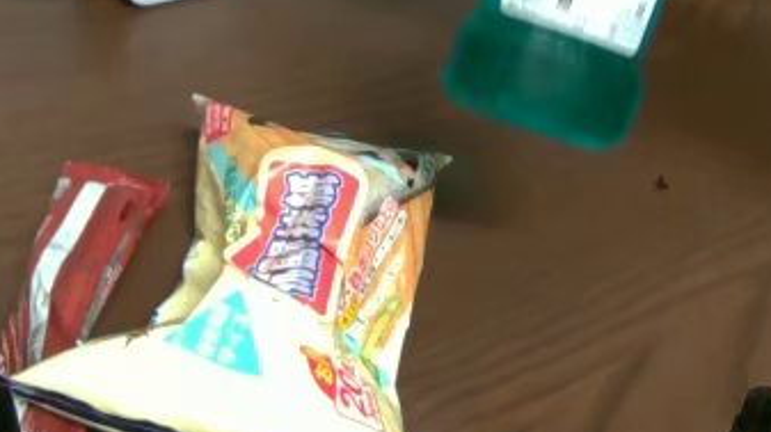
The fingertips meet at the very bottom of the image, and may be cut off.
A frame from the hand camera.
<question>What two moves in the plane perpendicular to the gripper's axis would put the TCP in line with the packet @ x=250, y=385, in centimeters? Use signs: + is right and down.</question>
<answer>(-3.6, 9.1)</answer>
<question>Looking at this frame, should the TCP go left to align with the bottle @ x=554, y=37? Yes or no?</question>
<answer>no</answer>
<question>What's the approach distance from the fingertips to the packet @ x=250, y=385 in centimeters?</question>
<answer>10.7</answer>
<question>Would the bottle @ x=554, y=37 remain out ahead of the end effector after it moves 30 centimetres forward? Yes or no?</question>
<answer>no</answer>
